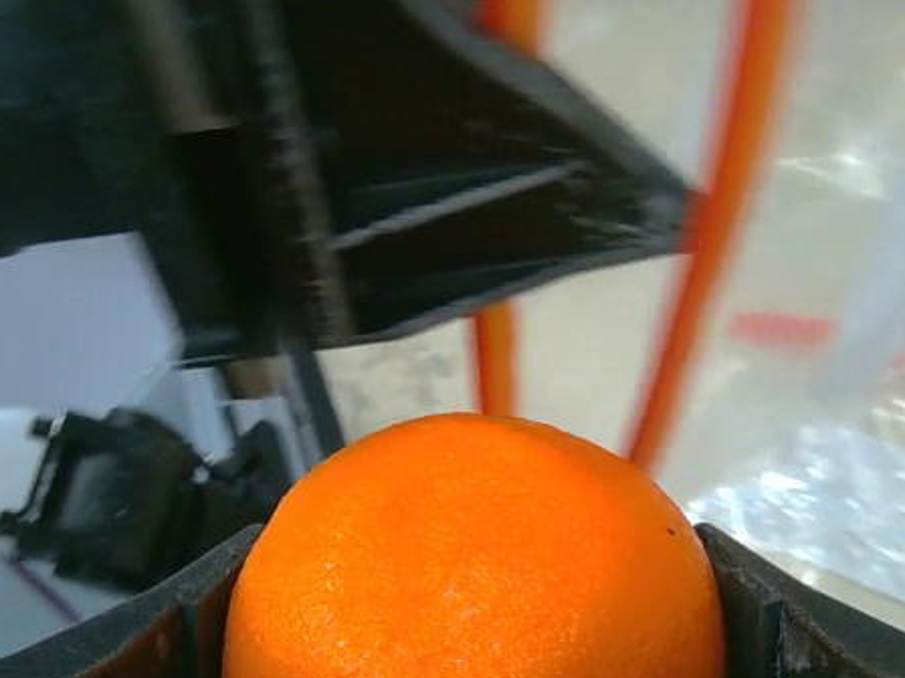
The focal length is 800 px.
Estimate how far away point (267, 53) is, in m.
0.113
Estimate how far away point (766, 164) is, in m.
0.368
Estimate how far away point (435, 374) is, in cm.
46.2
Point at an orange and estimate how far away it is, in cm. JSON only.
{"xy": [475, 668], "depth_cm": 9.3}
